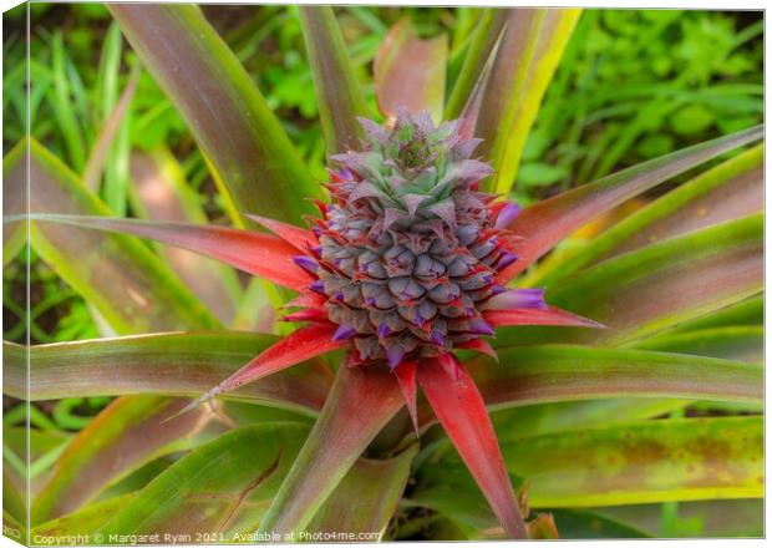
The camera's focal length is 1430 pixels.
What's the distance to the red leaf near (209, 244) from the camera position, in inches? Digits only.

22.0

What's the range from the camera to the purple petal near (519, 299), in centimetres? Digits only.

55.9

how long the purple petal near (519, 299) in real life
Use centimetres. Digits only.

2.1

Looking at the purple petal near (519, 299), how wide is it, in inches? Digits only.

0.3

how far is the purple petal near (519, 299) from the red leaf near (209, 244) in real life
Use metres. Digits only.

0.123

